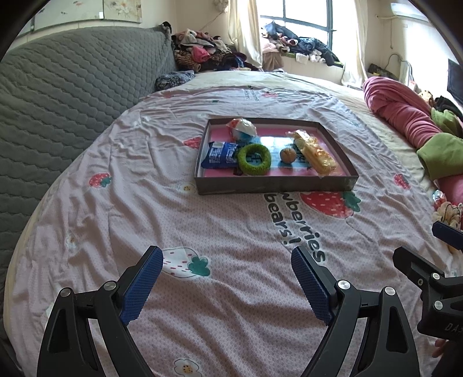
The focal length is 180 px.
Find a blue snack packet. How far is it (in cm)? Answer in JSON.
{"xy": [221, 154], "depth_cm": 33.4}
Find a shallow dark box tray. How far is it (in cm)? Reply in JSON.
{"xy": [275, 186], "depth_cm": 29.0}
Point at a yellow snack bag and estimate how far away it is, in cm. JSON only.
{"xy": [315, 155], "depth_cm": 28.6}
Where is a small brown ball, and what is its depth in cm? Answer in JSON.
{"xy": [288, 155], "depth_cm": 32.5}
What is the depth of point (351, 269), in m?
0.18
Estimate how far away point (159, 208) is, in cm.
27.4
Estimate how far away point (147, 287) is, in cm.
8.6
